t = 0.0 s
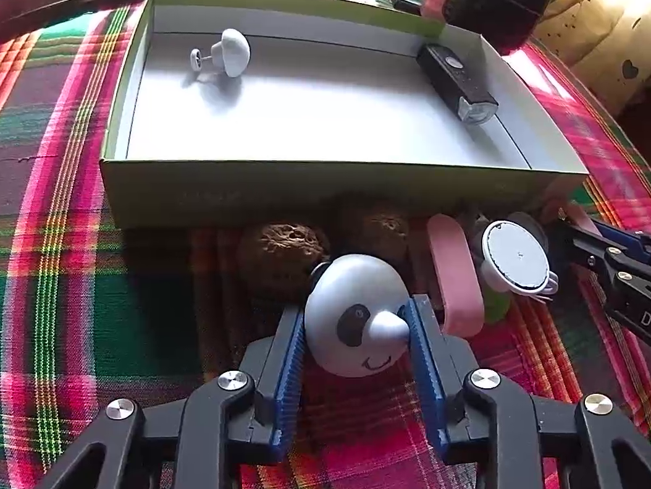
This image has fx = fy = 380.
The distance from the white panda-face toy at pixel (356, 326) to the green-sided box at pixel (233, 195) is 59 mm.
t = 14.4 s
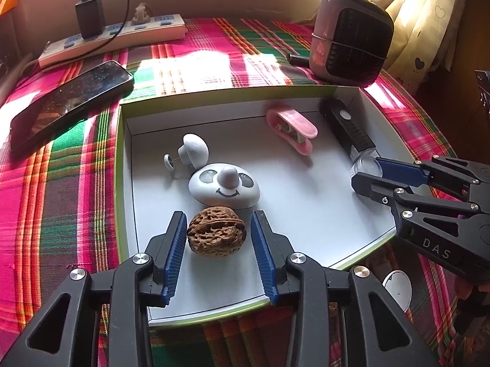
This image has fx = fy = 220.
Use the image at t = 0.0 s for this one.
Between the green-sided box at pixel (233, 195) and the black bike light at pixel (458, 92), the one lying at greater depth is the black bike light.
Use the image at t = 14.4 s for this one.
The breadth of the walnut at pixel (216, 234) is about 31 mm.
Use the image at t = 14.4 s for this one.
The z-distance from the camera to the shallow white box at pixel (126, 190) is 130 mm.
